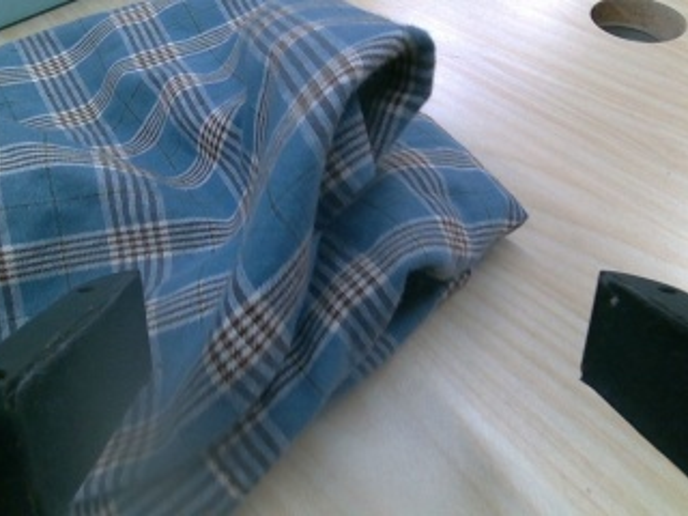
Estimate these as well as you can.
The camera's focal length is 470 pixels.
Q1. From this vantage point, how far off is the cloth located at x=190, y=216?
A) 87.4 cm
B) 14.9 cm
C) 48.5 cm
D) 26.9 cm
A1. B

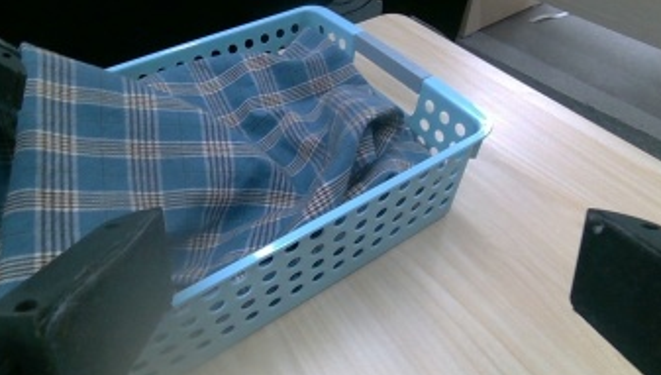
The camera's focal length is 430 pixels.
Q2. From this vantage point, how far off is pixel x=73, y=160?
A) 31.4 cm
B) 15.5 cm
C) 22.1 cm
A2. C

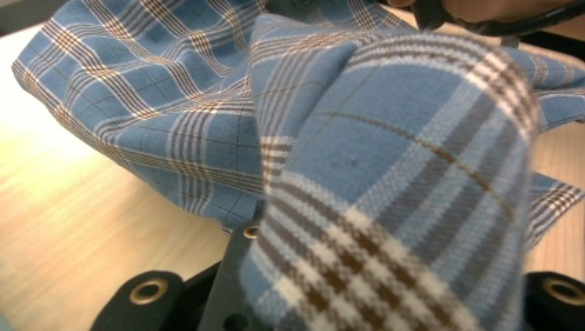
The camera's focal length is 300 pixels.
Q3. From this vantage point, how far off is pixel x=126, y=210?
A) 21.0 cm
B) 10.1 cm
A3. A

